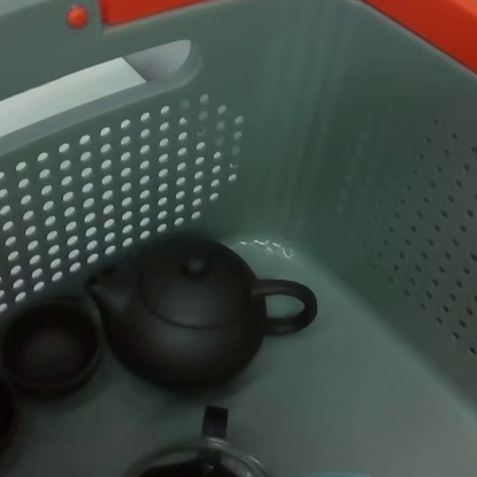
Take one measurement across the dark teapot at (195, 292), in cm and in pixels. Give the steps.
Physical size ≈ 6.8 cm
Edge pixels: (164, 240), (241, 368)
Size in the image = √((241 - 164)² + (368 - 240)²) = 149 px
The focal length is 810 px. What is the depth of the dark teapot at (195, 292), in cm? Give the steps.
Depth = focal length · physical size / size in the image = 810 · 6.8 / 149 = 37.0 cm
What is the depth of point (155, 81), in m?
0.350
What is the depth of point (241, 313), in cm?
36.1
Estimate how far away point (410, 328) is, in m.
0.396
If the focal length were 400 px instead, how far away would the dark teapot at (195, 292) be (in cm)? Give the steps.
Depth = focal length · physical size / size in the image = 400 · 6.8 / 149 = 18.3 cm
